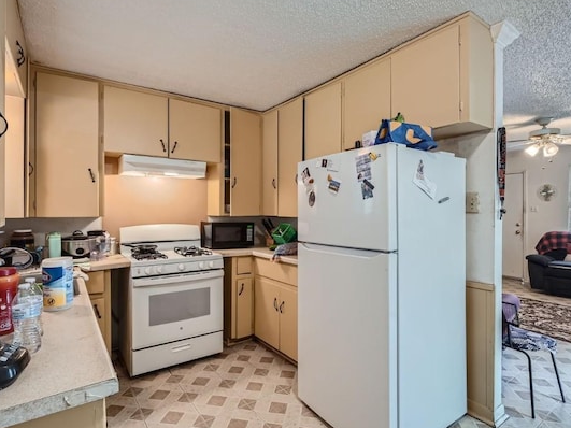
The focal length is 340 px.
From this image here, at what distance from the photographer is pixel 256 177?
3408 mm

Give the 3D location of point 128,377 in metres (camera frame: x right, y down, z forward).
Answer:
(-1.16, 1.21, 2.47)

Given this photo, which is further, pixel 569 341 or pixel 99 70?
pixel 569 341

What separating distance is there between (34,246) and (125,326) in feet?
2.88

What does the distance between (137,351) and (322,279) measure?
1501 mm

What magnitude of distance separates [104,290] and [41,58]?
1.62 m

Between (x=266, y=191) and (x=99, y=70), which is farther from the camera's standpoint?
(x=266, y=191)

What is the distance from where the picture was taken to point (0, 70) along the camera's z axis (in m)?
1.25

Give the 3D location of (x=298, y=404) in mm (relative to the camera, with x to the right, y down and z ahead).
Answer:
(82, 1221, 2146)

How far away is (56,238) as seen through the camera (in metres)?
2.39

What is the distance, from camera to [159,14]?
5.85ft

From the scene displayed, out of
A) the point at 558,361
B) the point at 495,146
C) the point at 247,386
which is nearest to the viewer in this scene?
the point at 495,146

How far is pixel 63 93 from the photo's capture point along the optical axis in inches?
96.4

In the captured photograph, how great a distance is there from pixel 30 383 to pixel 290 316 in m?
2.02

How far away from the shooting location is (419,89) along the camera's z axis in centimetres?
200

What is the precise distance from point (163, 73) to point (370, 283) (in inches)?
82.2

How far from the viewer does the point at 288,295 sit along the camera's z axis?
2671 mm

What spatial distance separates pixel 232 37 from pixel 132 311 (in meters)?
1.95

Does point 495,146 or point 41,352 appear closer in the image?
point 41,352

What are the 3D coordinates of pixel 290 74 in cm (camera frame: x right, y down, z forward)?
(4, -104, 256)

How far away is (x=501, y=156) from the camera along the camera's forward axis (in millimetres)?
1948

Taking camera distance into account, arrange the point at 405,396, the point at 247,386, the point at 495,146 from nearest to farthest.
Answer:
the point at 405,396 < the point at 495,146 < the point at 247,386

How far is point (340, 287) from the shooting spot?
5.98 feet
